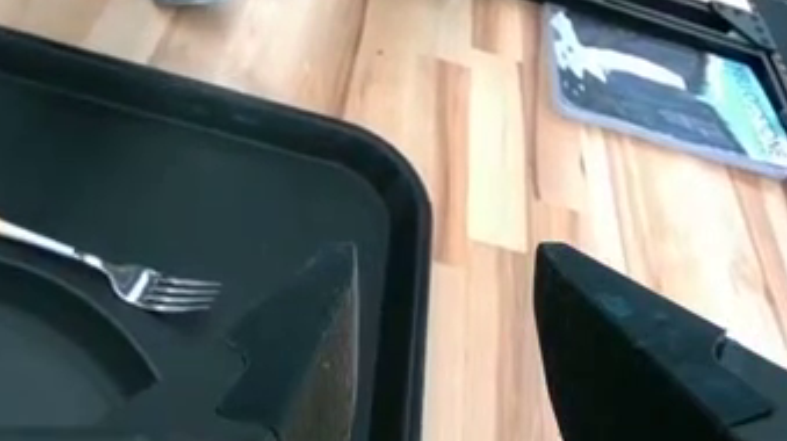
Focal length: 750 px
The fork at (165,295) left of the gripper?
yep

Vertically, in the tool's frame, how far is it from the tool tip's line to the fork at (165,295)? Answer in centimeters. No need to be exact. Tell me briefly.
15 cm down.

